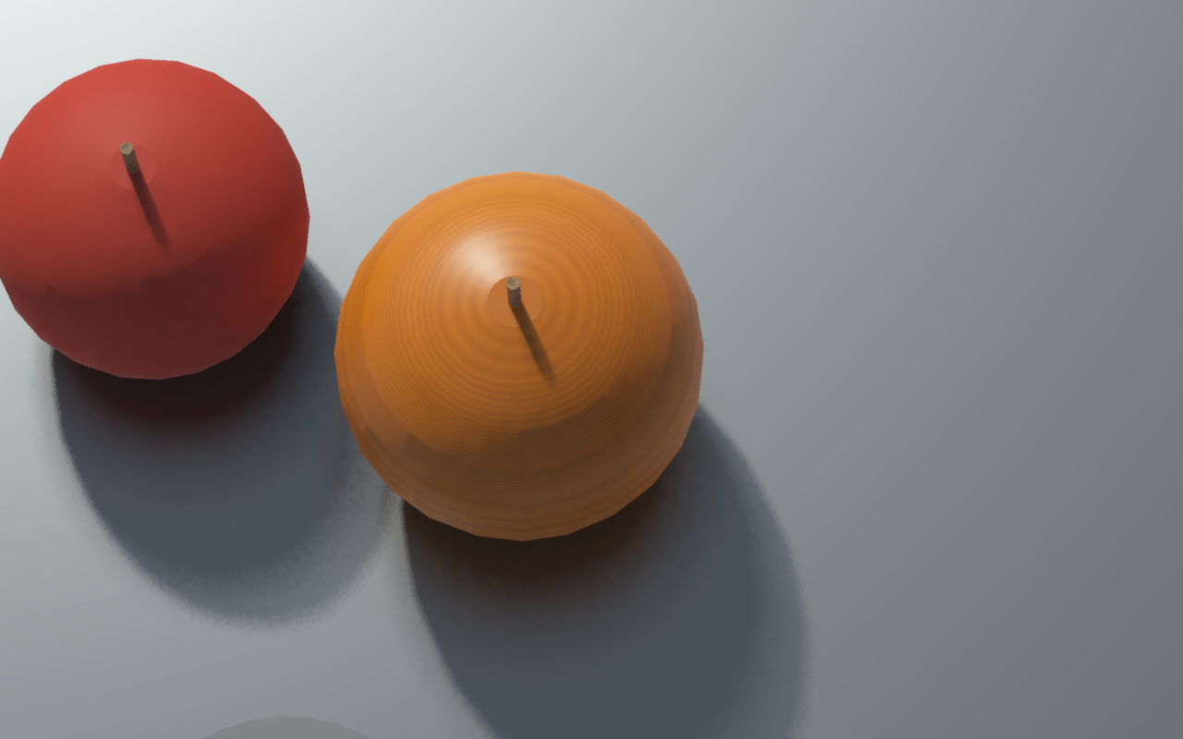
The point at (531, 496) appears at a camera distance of 819 mm.
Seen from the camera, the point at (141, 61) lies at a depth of 850 mm.
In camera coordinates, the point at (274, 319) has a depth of 880 mm.
